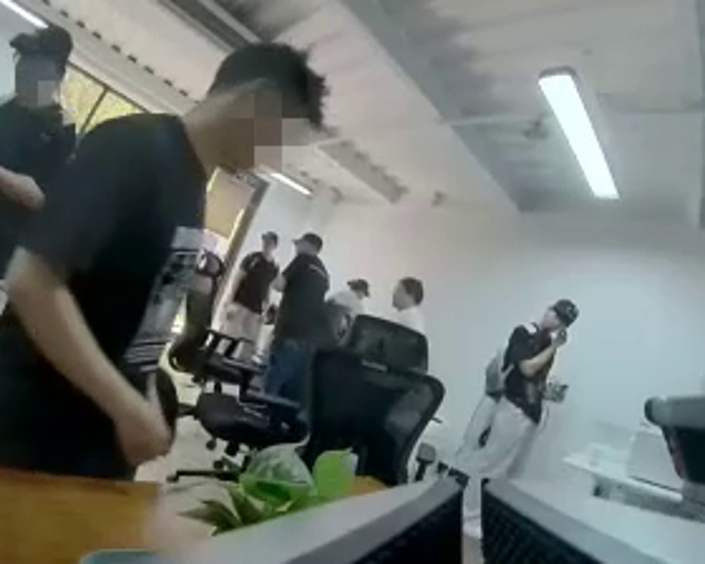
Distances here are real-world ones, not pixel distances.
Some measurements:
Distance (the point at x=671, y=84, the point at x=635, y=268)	1.56 m
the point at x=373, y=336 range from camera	1.35 m
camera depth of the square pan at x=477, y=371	square pan not visible
